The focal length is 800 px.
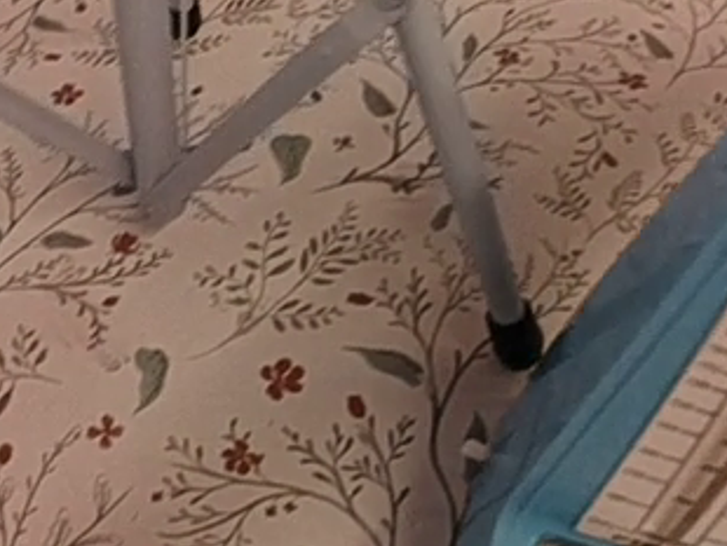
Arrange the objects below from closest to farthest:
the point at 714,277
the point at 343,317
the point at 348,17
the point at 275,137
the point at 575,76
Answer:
the point at 714,277 < the point at 348,17 < the point at 343,317 < the point at 275,137 < the point at 575,76

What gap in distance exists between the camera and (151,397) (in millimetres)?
285

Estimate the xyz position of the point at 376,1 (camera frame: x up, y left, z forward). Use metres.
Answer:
(0.072, -0.002, 0.204)

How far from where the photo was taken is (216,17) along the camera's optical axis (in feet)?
1.446

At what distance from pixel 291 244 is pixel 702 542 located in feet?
0.694

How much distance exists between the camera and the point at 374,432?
28.3 cm

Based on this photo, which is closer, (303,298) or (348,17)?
(348,17)

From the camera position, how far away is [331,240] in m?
0.340

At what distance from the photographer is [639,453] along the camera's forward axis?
16.4 centimetres

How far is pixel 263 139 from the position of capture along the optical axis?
0.377m

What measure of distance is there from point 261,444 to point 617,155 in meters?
0.235

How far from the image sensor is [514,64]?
1.423ft

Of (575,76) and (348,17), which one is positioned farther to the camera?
(575,76)

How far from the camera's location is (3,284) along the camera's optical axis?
1.019 ft

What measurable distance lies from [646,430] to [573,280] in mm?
180

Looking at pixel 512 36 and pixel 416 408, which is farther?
pixel 512 36

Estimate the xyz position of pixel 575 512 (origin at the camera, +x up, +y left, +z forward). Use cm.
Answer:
(-6.0, -5.1, 18.6)

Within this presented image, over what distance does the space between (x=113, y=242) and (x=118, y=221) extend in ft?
0.040

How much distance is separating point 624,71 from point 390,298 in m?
0.227

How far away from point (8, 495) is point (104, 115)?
197mm

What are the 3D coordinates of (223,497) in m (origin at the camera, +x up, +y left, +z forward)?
(-0.076, 0.049, 0.263)

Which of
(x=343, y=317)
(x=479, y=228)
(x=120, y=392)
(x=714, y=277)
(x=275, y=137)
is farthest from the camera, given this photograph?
(x=275, y=137)

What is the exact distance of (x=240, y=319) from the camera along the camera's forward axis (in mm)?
310
